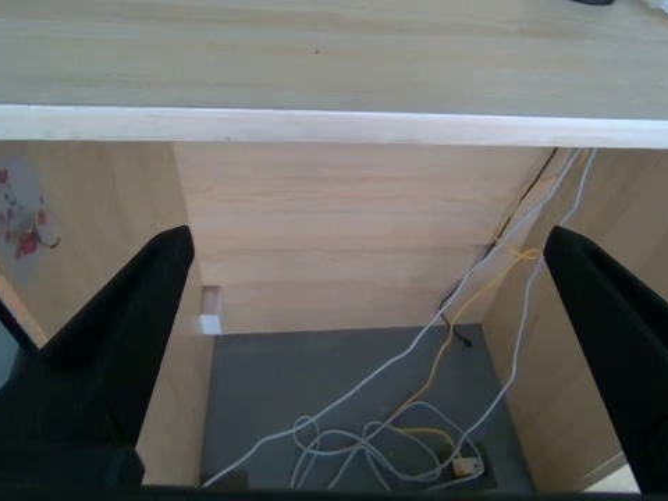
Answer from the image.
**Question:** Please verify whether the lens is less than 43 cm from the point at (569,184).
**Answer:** No.

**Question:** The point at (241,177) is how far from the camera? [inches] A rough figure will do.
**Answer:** 33

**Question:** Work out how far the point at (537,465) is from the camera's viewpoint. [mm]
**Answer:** 1007

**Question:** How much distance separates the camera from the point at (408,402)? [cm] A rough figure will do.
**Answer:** 110

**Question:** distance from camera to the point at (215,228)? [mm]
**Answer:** 914

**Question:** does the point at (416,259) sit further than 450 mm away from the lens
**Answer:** Yes.

